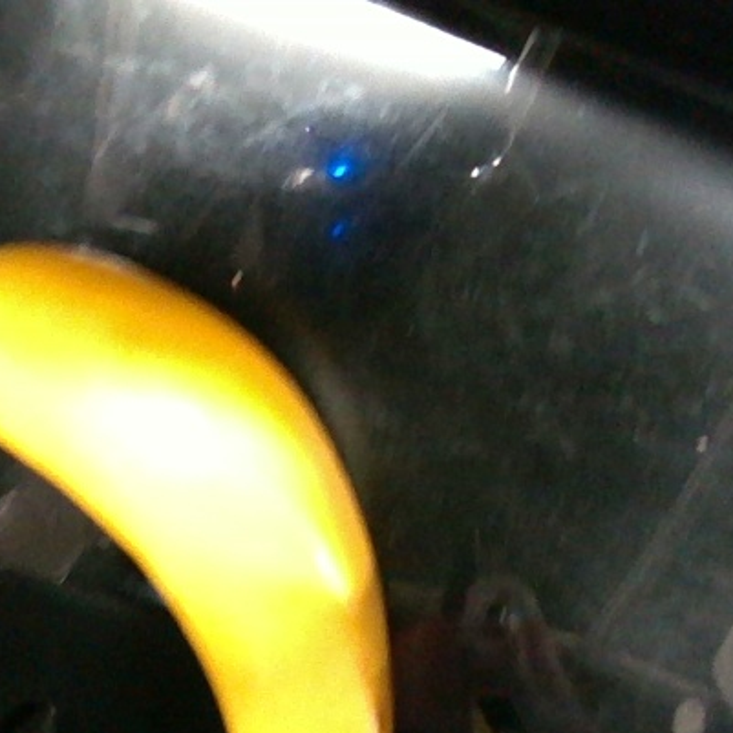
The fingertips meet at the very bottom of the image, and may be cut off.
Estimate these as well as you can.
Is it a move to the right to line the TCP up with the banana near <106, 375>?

No

